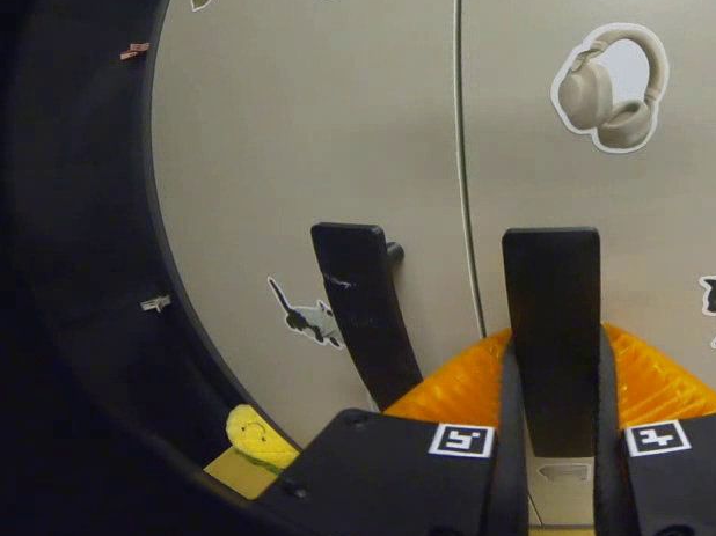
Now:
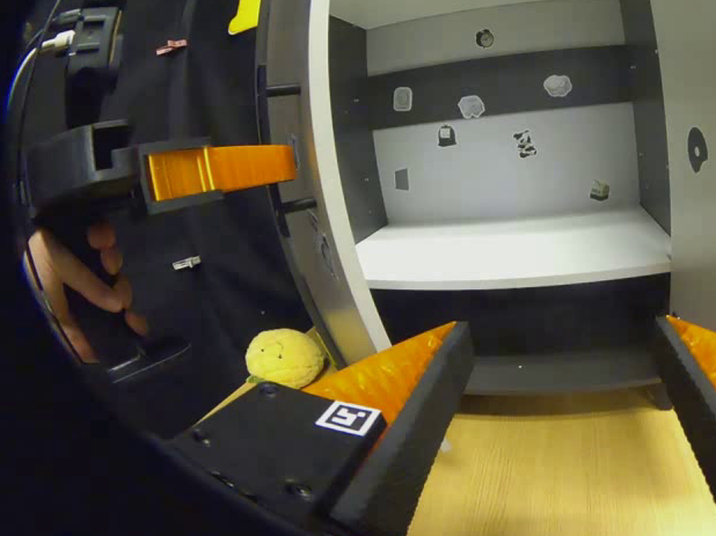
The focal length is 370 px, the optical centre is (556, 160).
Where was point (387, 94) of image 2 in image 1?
hidden
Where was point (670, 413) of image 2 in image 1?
hidden
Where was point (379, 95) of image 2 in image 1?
hidden
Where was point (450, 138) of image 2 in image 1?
hidden
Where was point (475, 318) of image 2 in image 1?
hidden
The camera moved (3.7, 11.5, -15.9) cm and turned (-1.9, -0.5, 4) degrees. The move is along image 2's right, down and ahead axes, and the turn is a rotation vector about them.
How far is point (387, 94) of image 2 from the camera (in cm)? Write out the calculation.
Same point in image 1: hidden, so can't triangulate
Estimated depth ≈ 62.1 cm
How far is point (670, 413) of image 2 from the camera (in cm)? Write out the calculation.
Same point in image 1: hidden, so can't triangulate
Estimated depth ≈ 44.4 cm
